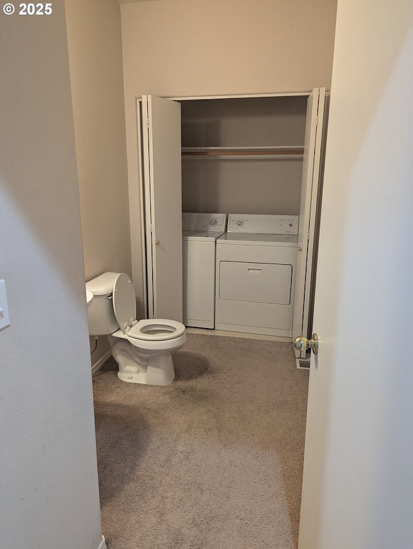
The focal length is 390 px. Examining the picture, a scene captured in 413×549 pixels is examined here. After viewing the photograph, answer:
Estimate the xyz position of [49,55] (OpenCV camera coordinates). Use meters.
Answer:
(-0.41, -0.56, 1.02)

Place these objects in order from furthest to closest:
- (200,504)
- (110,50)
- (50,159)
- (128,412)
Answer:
(110,50), (128,412), (200,504), (50,159)

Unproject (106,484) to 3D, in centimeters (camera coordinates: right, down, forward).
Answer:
(-46, 97, 183)

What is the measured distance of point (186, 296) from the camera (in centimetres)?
365

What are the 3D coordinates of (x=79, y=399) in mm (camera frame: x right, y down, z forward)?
(-405, 397, 1256)

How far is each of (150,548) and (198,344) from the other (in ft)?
6.20

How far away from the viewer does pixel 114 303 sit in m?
2.54

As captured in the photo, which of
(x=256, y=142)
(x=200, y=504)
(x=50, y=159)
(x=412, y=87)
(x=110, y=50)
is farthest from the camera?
(x=256, y=142)

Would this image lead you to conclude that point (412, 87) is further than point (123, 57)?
No

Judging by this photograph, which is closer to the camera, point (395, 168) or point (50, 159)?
point (395, 168)

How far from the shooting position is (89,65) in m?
2.52

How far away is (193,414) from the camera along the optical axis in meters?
2.36

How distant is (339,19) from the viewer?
974 millimetres

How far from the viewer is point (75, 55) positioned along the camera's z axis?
2.35 metres

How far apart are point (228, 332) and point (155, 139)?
1776 millimetres

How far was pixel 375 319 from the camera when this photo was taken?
678mm

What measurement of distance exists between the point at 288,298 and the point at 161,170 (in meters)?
1.50

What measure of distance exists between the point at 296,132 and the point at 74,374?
3282 millimetres

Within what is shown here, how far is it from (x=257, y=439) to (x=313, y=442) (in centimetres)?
104

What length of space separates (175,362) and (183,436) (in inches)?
35.4

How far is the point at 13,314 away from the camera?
37.1 inches

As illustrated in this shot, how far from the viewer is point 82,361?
4.17 ft

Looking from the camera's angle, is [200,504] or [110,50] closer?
[200,504]
